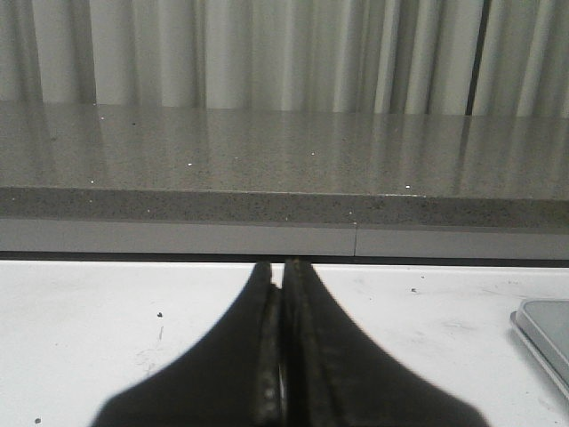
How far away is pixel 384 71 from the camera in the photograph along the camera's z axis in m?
1.083

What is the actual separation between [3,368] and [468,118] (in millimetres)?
1041

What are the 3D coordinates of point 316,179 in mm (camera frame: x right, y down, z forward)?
(42, -19, 577)

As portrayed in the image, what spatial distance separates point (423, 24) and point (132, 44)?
69.9 centimetres

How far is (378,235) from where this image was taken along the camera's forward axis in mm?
551

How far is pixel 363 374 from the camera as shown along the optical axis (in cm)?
6.7

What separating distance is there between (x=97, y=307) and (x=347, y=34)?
847 mm

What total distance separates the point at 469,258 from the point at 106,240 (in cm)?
46.5

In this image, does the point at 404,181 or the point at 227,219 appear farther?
the point at 404,181

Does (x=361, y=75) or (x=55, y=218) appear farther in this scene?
(x=361, y=75)

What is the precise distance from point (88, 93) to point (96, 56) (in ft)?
0.363

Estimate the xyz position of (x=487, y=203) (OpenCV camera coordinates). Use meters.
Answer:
(0.244, 0.012, 0.529)

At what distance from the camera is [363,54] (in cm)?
109.4

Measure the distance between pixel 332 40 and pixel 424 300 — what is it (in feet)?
2.508

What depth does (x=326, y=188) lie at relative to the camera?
543mm

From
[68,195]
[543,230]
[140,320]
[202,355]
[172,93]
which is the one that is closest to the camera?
[202,355]

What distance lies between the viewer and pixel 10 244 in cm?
54.5

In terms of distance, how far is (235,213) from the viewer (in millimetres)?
534

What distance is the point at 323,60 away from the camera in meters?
1.097

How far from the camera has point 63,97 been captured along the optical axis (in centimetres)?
107.5

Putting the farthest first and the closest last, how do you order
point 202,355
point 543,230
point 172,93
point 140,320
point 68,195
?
point 172,93 → point 543,230 → point 68,195 → point 140,320 → point 202,355

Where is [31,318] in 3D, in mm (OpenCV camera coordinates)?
(-249, 123, 431)

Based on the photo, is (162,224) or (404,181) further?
(404,181)
